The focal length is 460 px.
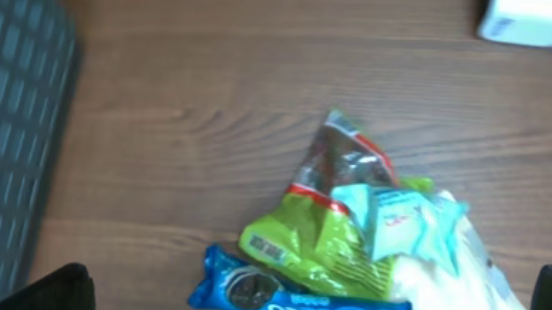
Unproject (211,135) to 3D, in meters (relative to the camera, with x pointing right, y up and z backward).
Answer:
(-0.066, 0.020, -0.483)

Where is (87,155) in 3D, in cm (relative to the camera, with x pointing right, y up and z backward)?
(-19.3, 0.0, -48.8)

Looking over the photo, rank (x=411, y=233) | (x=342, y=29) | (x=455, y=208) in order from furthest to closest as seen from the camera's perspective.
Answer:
(x=342, y=29), (x=455, y=208), (x=411, y=233)

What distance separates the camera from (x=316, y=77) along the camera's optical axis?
19.15 inches

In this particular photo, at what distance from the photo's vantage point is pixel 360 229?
15.55 inches

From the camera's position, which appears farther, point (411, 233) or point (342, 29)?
point (342, 29)

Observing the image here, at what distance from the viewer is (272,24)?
0.501 metres

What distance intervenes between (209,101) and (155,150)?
0.074 meters

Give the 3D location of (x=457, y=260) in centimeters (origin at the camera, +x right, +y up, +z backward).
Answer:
(15.0, -8.8, -37.9)

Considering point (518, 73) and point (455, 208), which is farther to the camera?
point (518, 73)

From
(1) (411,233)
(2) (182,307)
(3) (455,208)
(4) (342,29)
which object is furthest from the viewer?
(4) (342,29)

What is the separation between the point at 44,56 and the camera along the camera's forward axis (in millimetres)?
416

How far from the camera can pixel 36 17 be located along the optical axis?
1.283 ft

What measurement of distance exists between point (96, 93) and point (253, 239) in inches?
9.19

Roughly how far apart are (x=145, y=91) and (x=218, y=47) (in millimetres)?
90

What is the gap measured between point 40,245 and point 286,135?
0.873 feet

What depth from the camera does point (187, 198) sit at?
473mm

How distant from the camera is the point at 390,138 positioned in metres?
0.468

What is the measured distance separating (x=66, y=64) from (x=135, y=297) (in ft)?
0.778

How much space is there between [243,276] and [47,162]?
224mm

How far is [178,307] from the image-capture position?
0.454 metres

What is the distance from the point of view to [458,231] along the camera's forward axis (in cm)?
43.0

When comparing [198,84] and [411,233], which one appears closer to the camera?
[411,233]
